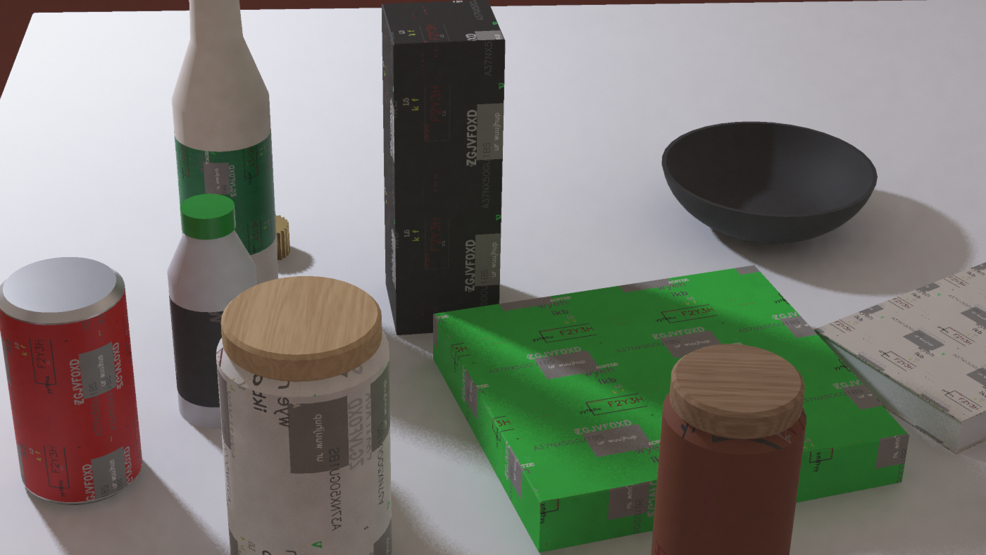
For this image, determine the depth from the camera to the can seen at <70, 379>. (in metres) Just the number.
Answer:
0.909
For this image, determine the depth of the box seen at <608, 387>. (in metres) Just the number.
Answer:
1.002
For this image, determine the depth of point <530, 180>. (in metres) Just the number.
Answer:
1.301
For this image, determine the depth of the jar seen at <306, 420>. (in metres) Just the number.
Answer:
0.823
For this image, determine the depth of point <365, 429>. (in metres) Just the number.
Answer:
0.842
